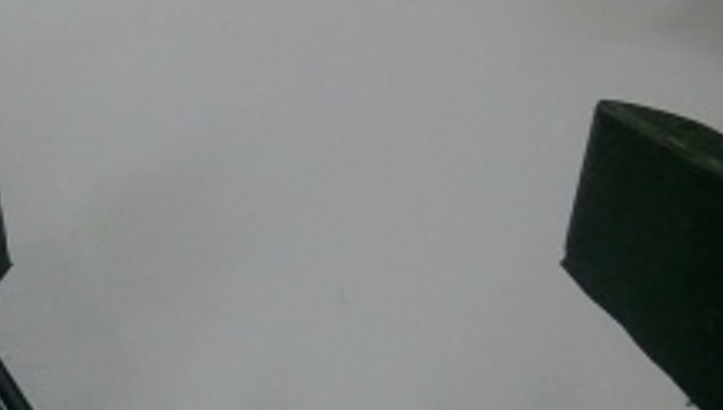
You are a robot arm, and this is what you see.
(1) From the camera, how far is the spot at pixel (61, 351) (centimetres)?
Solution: Roughly 19.9 centimetres from the viewpoint.
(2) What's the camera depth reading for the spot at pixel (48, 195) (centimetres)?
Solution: That's 22.1 centimetres.
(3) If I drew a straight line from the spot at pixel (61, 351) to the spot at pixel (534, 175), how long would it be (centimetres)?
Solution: I get 20.1 centimetres.
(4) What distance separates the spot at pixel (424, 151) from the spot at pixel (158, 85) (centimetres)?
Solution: It's about 10.9 centimetres.
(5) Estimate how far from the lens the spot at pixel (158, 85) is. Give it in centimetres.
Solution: That's 26.1 centimetres.
